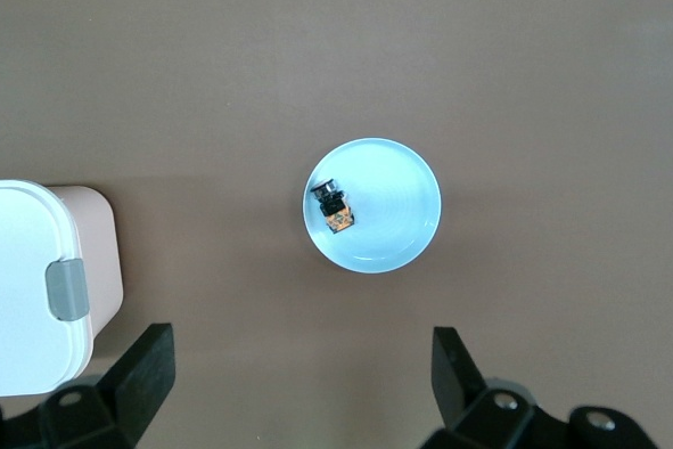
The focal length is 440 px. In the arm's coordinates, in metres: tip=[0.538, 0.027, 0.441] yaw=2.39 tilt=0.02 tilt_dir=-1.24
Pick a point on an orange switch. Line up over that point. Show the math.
Orange switch: pixel (335, 209)
Spot straight below the gripper: (332, 189)
Gap right in the image ≈ 0.004 m
Gap up in the image ≈ -0.025 m
Image right, in the arm's axes = (cos(yaw), sin(yaw)) = (cos(2.39), sin(2.39)) = (-0.731, 0.683)
Image up, in the arm's axes = (-sin(yaw), cos(yaw)) = (-0.683, -0.731)
Move = gap right × image right + gap up × image up = 0.004 × (-0.731, 0.683) + (-0.025) × (-0.683, -0.731) = (0.014, 0.021) m
New position = tip + move = (0.538, 0.027) + (0.014, 0.021) = (0.552, 0.048) m
Distance to move = √(0.014² + 0.021²) = 0.025 m
Already lined up (within 0.02 m)? 0.025 ≥ 0.02, so no
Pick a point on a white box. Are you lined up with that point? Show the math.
White box: pixel (15, 278)
Spot straight below the gripper: (332, 189)
Gap right in the image ≈ -0.331 m
Gap up in the image ≈ -0.072 m
Image right, in the arm's axes = (cos(yaw), sin(yaw)) = (cos(2.39), sin(2.39)) = (-0.731, 0.683)
Image up, in the arm's axes = (-sin(yaw), cos(yaw)) = (-0.683, -0.731)
Move = gap right × image right + gap up × image up = -0.331 × (-0.731, 0.683) + (-0.072) × (-0.683, -0.731) = (0.291, -0.173) m
New position = tip + move = (0.538, 0.027) + (0.291, -0.173) = (0.829, -0.146) m
Distance to move = √(0.291² + (-0.173)²) = 0.339 m
Lined up (within 0.02 m)? 0.339 ≥ 0.02, so no
